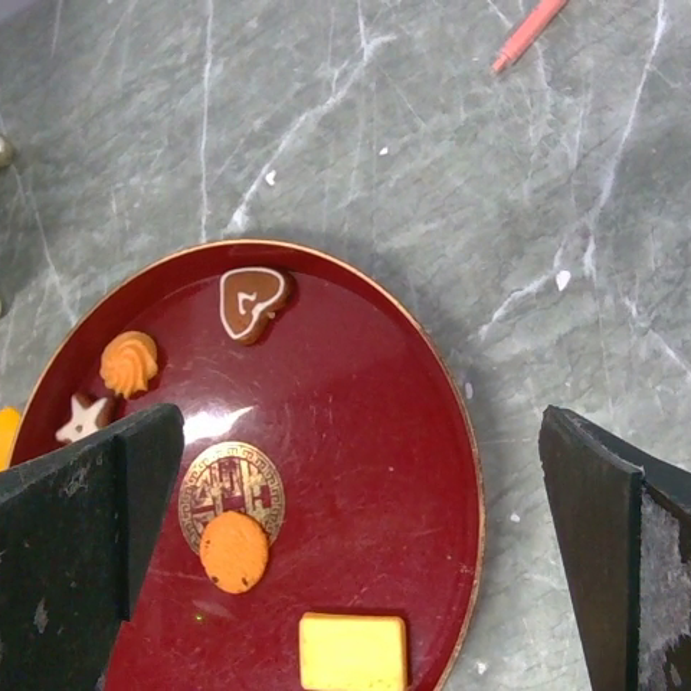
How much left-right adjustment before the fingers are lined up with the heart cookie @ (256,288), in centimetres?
Approximately 7.0 centimetres left.

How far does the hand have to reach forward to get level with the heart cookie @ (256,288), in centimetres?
Looks like 18.0 centimetres.

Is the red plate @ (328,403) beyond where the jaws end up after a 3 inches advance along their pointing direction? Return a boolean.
true

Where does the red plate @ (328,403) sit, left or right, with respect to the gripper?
left

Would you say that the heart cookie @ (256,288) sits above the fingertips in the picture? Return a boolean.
True.

